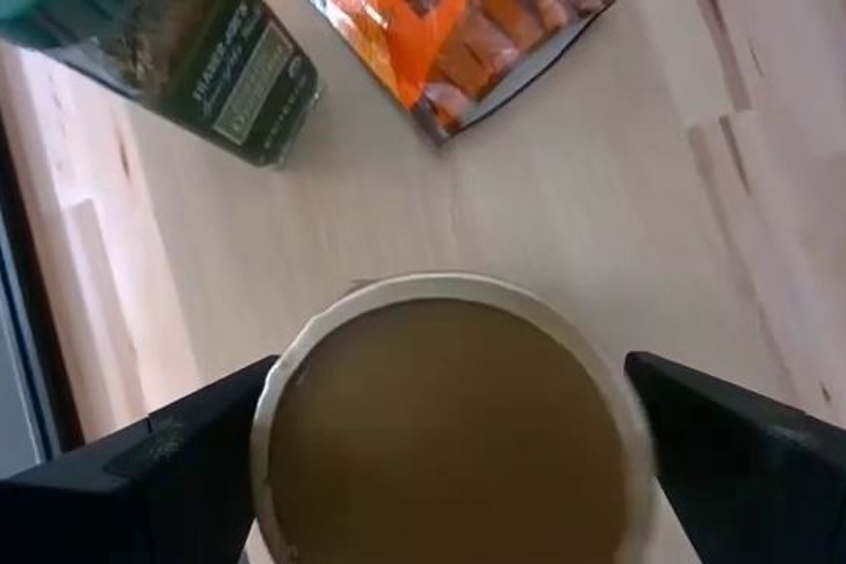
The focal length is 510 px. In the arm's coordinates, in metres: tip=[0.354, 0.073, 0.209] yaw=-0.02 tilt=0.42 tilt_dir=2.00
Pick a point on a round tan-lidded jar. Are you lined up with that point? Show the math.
Round tan-lidded jar: pixel (450, 431)
Going straight down, the gripper lands at: (460, 374)
Gap right in the image ~ 0.001 m
Gap up in the image ~ -0.005 m
Image right, in the arm's axes = (cos(yaw), sin(yaw)) = (cos(-0.02), sin(-0.02)) = (1.000, -0.020)
Image up, in the arm's axes = (-sin(yaw), cos(yaw)) = (0.020, 1.000)
Move = gap right * image right + gap up * image up = 0.001 * (1.000, -0.020) + (-0.005) * (0.020, 1.000) = (0.001, -0.005) m
Target = tip + move = (0.354, 0.073) + (0.001, -0.005) = (0.355, 0.068) m
Distance to move = sqrt(0.001**2 + (-0.005)**2) = 0.005 m
Lined up (within 0.02 m)? 0.005 < 0.02, so yes
